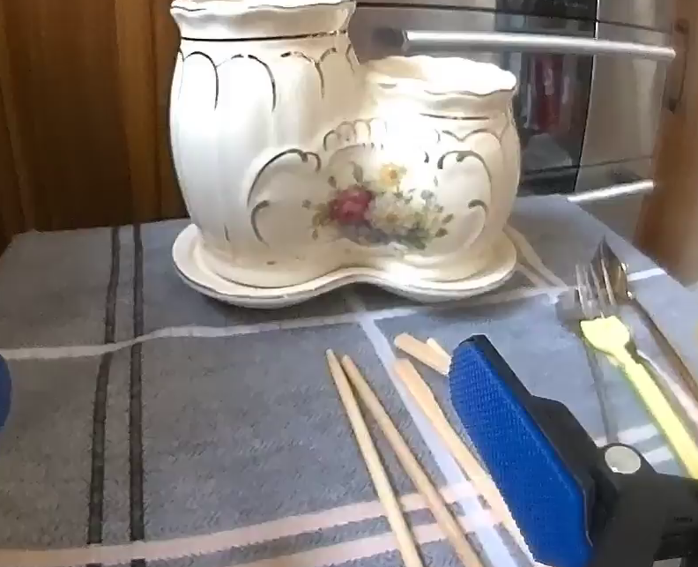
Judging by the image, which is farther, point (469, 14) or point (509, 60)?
point (509, 60)

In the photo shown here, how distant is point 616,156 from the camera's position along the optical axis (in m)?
0.760

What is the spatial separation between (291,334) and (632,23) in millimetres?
714

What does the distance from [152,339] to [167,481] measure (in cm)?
8.7

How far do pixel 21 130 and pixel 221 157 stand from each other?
333mm

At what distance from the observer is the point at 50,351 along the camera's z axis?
0.747 ft

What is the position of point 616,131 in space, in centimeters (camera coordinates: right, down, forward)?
(41.8, -20.7, 73.5)

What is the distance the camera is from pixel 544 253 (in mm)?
342

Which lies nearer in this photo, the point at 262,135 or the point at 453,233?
the point at 262,135

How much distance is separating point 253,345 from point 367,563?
123 millimetres

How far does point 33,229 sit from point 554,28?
657 mm

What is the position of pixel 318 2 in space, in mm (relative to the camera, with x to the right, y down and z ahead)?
(-9, -112, 197)

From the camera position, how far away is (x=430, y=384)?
0.781 feet

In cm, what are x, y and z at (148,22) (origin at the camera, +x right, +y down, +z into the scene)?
(-17.4, -23.3, 42.1)

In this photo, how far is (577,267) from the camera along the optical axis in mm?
326

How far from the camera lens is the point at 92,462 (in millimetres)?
180

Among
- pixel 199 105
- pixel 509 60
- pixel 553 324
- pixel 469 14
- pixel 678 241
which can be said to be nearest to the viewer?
pixel 199 105

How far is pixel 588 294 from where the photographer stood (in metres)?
0.294

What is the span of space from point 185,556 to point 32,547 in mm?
52

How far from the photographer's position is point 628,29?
25.83 inches

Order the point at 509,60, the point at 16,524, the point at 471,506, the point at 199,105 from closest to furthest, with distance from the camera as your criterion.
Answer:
1. the point at 16,524
2. the point at 471,506
3. the point at 199,105
4. the point at 509,60

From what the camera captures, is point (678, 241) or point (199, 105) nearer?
point (199, 105)

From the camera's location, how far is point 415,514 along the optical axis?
0.179 m
